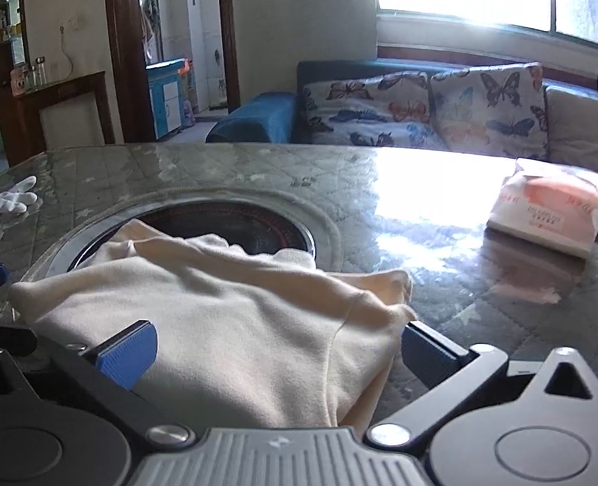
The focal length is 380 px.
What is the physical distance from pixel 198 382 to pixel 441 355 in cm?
12.6

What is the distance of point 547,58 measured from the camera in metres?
2.021

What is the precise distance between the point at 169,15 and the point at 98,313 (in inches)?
176.16

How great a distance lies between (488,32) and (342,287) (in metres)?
2.673

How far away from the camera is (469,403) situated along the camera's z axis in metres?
0.065

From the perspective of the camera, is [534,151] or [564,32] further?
[564,32]

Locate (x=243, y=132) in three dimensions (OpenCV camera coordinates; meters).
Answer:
(-0.195, -0.396, 1.300)

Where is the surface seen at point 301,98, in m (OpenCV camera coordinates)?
(0.019, -0.713, 1.781)

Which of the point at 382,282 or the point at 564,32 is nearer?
the point at 382,282

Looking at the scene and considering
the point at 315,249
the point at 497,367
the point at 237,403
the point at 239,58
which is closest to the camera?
the point at 497,367

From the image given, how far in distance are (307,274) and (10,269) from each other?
318 mm

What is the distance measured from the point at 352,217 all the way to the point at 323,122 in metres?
1.348

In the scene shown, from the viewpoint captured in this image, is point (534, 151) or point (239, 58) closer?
point (534, 151)

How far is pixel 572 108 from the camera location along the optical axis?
4.841 feet

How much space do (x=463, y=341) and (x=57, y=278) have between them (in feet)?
1.012

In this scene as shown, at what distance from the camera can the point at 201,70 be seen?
401.6 cm

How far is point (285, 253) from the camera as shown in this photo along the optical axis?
1.035ft

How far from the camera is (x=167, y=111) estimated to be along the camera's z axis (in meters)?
3.111

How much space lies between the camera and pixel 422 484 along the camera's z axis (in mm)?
42

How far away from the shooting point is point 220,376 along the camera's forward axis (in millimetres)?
179

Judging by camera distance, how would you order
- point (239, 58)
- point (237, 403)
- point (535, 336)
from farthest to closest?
point (239, 58) → point (535, 336) → point (237, 403)

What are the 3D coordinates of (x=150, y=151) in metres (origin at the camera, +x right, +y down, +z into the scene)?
(-0.271, -0.167, 0.640)

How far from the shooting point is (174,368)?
0.185 m
